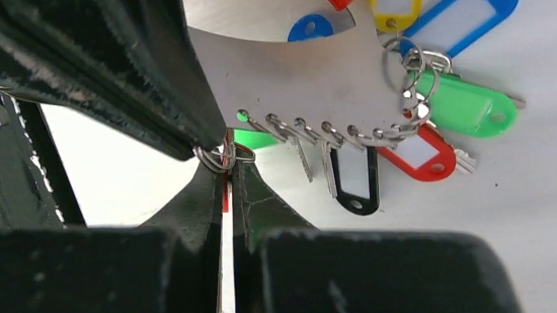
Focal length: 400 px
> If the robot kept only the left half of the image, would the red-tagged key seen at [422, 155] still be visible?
no
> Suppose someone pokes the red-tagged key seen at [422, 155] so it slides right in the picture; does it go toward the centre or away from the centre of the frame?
away from the centre
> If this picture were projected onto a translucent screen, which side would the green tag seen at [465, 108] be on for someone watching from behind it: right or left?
left
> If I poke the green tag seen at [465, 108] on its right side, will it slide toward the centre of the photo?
yes
